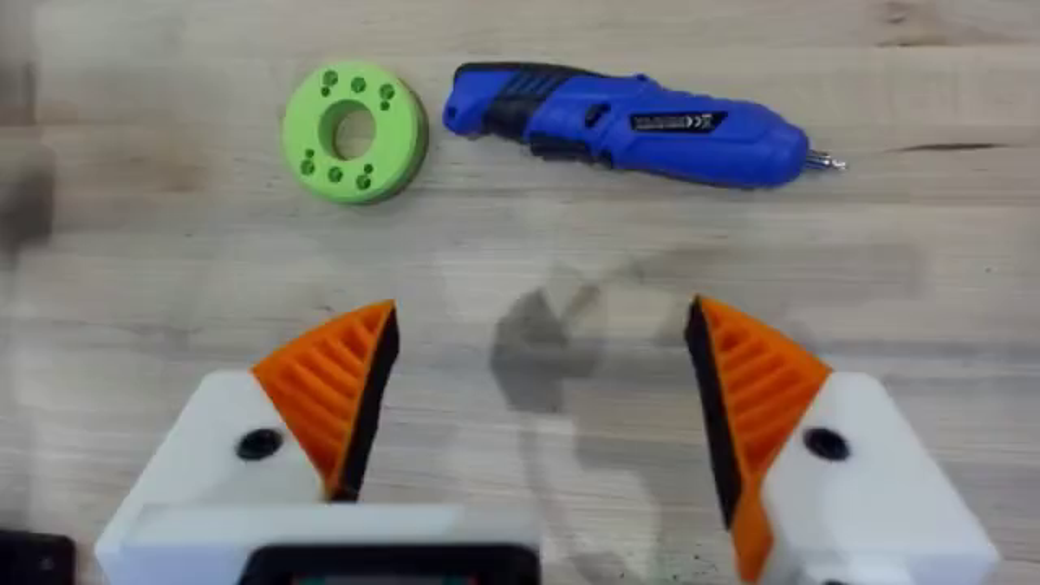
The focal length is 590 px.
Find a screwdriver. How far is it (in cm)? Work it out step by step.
Pixel: (619, 122)
Opposite edges: (451, 94), (828, 153)
Size in pixels = √((828 − 451)² + (153 − 94)²) = 382 px
Physical size ≈ 22.0 cm
Depth = focal length × physical size ÷ size in pixels = 590 × 22.0 ÷ 382 = 34.0 cm
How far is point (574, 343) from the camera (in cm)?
36.4
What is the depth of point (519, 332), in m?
0.37
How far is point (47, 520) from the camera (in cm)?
41.5
